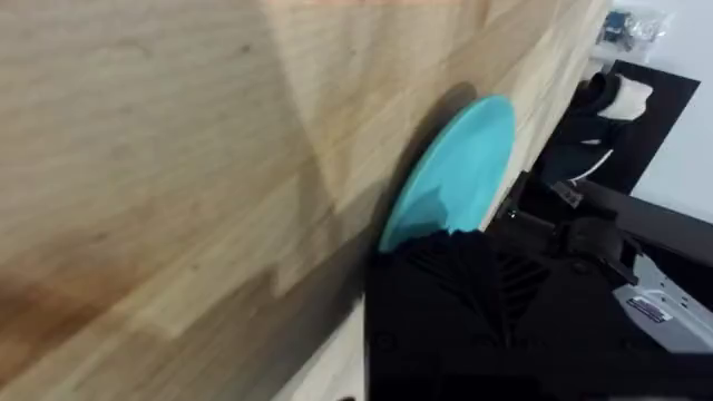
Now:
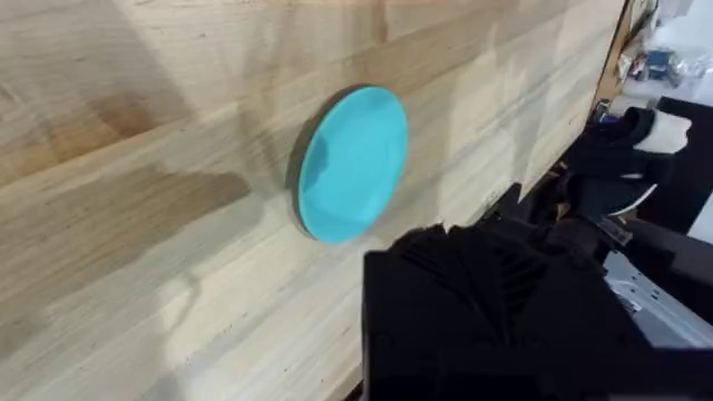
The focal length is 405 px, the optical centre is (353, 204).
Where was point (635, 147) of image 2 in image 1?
[599, 114]
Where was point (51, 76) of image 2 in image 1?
out of view
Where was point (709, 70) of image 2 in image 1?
[660, 34]
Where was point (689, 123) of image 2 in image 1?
[650, 89]
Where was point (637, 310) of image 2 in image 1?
[666, 319]
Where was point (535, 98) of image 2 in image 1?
[557, 78]
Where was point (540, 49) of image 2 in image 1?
[576, 21]
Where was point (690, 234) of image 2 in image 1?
[632, 194]
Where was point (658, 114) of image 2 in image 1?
[623, 80]
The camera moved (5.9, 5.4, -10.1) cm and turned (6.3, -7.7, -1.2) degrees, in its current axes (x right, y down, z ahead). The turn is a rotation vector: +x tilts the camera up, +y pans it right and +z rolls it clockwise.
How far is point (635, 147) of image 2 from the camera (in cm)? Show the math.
Match in image 1: (599, 114)
Lens distortion: small
Without the rotation = (599, 114) rotated by (-6.3, 7.7, 1.2) degrees = (677, 160)
Parallax in x = 677 - 635 = 42 px
Pixels from centre = 677 - 353 = 324 px
Depth = (focal length * move right - pixels from centre * move ahead) / parallax = (405 * 5.9 - 324 * (-10.1)) / 42 = (2389.5 - (-3272.4)) / 42 = 5661.9 / 42 = 134.8 cm
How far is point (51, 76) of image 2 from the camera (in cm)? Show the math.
Match in image 1: out of view, so can't triangulate
Depth: about 14.2 cm
